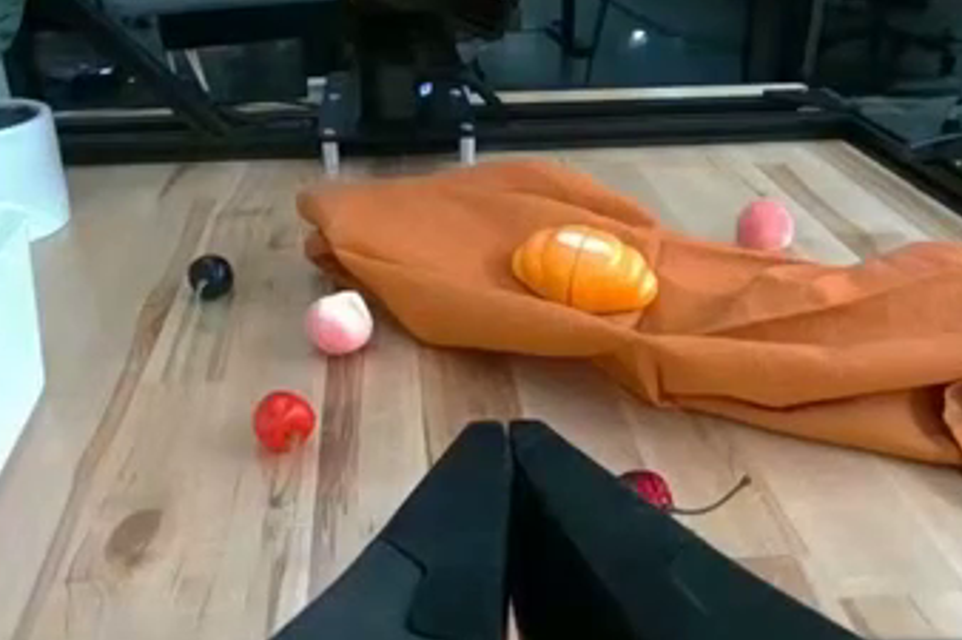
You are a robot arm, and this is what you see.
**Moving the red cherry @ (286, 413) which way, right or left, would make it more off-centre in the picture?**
left

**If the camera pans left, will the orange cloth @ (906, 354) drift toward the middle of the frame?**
no

